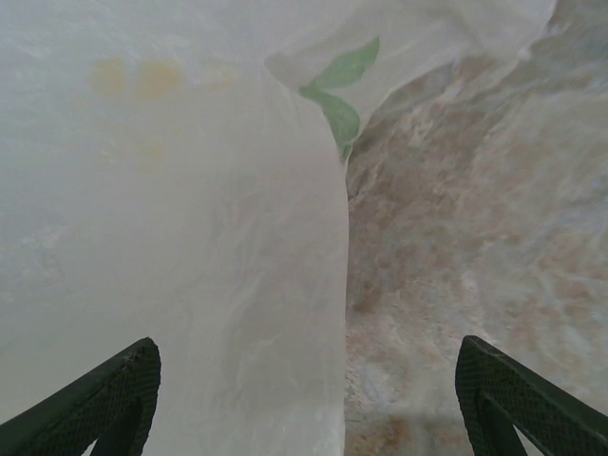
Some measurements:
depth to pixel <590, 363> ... 167 millimetres
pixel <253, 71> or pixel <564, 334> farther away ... Pixel <253, 71>
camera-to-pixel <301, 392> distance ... 177 millimetres
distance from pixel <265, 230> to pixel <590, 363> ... 165 millimetres
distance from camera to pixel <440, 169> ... 200 millimetres
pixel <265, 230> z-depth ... 201 millimetres
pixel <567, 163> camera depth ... 193 millimetres
